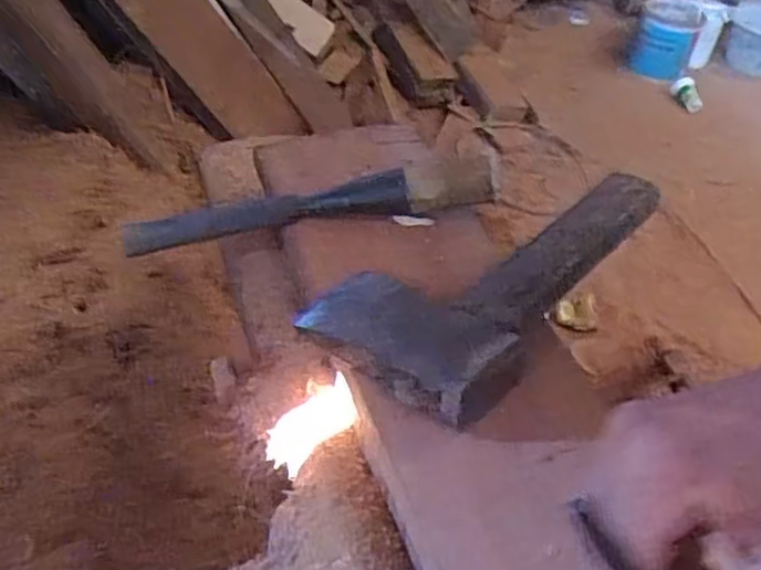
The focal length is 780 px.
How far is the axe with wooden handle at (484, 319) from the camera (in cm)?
47.0
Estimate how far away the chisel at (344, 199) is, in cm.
50.5
